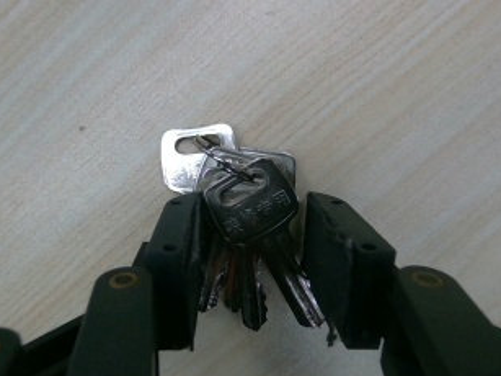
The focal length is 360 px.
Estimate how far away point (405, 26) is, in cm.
10.7
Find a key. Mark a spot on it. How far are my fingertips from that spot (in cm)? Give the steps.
Where the fingertips would meet: at (255, 220), depth ≈ 11.4 cm
Key: at (252, 216), depth ≈ 9.1 cm
Forward = object depth − fingertip depth = 9.1 − 11.4 = -2.3 cm
Right of the fingertips ≈ -0.3 cm
Down from the fingertips ≈ -0.2 cm
Straight-line distance = √(forward² + right² + down²) = √((-2.3)² + (-0.3)² + (-0.2)²) = 2.3 cm
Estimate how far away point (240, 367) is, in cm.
12.0
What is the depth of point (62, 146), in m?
0.11
